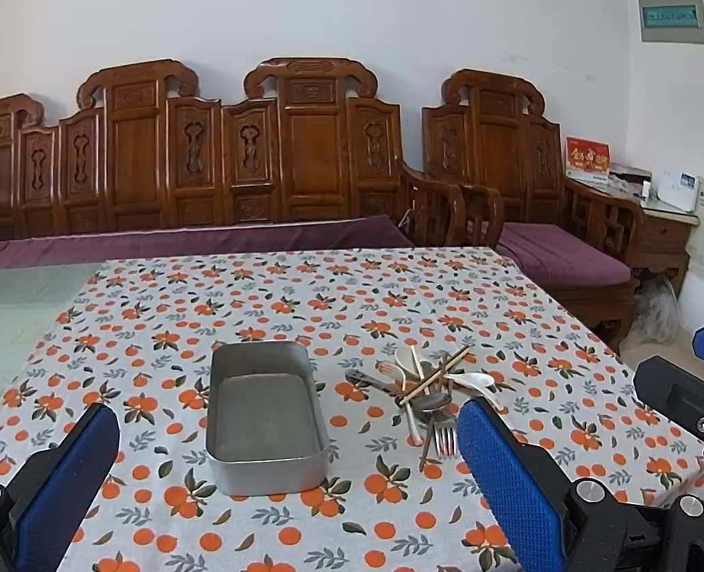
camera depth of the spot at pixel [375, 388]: 55.8 cm
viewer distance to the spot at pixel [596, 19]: 159.1 cm
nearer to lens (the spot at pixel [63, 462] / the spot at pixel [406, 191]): the spot at pixel [63, 462]
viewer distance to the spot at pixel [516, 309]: 78.9 cm
